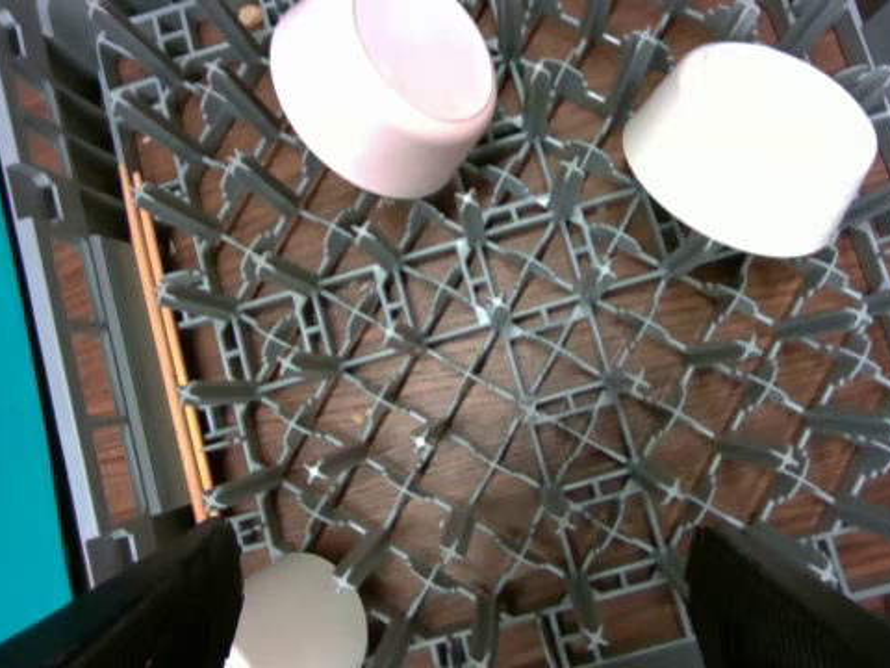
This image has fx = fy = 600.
If I flick the cup sideways toward whichever left-or-right border of the image is farthest, does it go right or left? left
Relative to the cup, is steering to the left a move toward or away from it? away from
